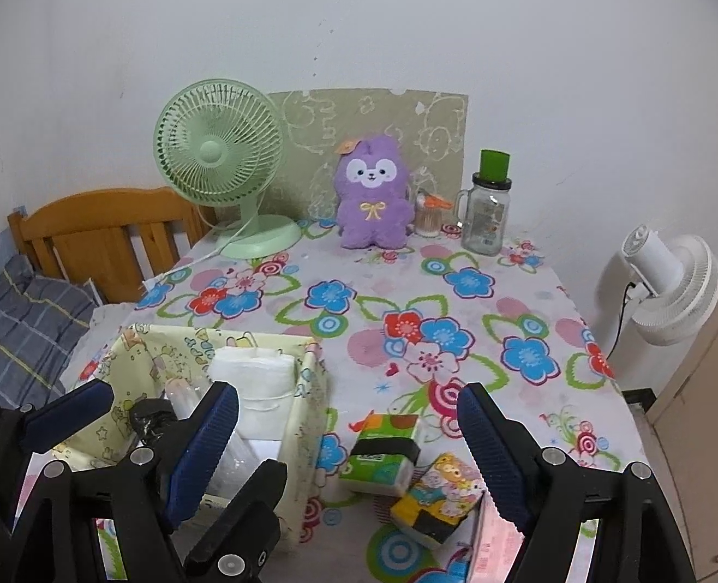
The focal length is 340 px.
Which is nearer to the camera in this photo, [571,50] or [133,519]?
[133,519]

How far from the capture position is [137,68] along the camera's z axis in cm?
53.0

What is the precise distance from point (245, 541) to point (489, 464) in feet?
0.24

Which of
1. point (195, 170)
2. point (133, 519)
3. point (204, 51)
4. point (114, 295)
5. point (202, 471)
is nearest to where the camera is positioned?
point (133, 519)

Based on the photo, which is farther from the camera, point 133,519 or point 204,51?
point 204,51

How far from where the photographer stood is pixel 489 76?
0.53 m

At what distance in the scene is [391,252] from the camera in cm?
59.9

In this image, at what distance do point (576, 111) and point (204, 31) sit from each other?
808 millimetres

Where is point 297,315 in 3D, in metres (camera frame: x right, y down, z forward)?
(-0.085, 0.033, 0.455)

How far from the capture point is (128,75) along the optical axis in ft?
1.76

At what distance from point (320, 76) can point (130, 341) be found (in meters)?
0.58

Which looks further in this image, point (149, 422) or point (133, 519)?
point (149, 422)

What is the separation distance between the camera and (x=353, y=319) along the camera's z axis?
44.6 cm

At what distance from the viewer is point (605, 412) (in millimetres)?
295

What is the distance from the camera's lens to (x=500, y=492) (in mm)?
75

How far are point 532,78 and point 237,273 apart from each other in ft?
2.28

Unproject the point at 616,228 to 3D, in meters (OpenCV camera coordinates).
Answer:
(0.657, -0.164, 0.662)

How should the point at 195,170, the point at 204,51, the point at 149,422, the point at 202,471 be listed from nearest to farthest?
the point at 202,471
the point at 149,422
the point at 195,170
the point at 204,51

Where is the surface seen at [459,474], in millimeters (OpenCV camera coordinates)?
(84, 150, 239)

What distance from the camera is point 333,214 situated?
0.73 metres

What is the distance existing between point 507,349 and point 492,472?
34.2 centimetres

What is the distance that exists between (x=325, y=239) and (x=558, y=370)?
47.0 cm

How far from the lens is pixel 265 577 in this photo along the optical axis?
0.18 m
